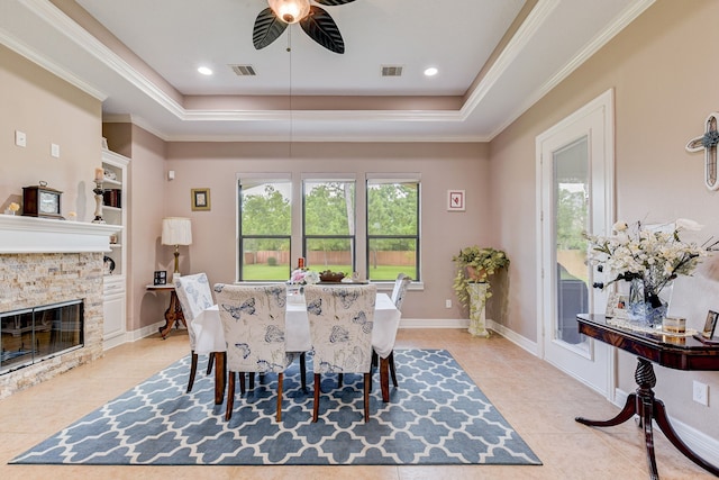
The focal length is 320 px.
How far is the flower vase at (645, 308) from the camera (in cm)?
193.1
